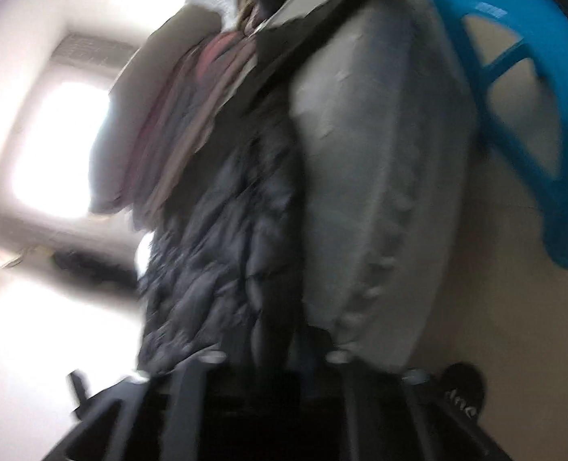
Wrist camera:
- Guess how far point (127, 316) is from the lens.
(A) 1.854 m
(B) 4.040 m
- A
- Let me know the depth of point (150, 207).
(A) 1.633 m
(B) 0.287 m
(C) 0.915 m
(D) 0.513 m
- C
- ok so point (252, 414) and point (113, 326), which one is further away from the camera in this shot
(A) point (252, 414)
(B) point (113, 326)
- B
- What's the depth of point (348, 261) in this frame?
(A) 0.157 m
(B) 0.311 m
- A
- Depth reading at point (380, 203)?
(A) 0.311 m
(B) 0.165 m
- B
